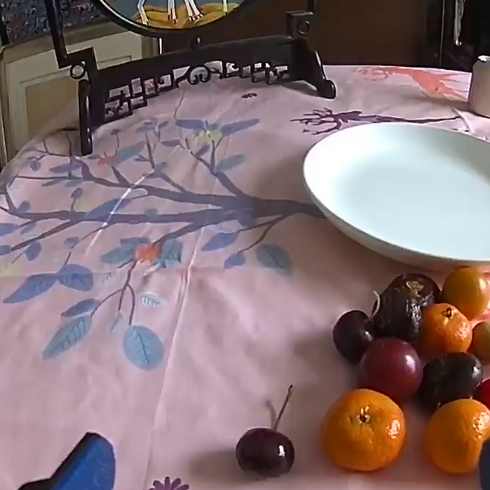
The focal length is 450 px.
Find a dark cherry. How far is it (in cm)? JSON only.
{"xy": [352, 333], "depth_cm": 27.8}
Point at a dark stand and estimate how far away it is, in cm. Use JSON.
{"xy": [113, 93], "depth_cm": 57.2}
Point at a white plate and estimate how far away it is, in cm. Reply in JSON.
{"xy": [425, 195], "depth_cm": 42.0}
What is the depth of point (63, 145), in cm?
55.9
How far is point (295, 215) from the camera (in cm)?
40.2
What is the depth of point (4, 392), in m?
0.266
